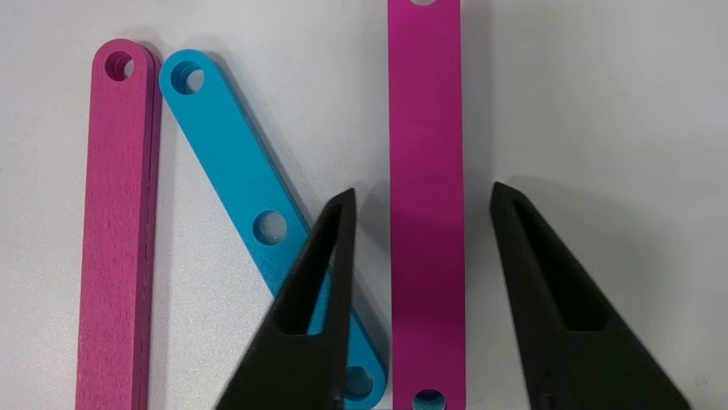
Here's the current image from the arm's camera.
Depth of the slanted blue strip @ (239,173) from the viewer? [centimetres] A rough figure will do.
13 cm
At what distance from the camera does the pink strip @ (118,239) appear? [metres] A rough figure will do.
0.13 m
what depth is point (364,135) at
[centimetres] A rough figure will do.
13 cm
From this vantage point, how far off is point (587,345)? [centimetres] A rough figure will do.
8 cm
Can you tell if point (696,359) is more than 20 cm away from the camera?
No
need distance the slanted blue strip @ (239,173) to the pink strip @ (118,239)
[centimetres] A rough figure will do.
4 cm
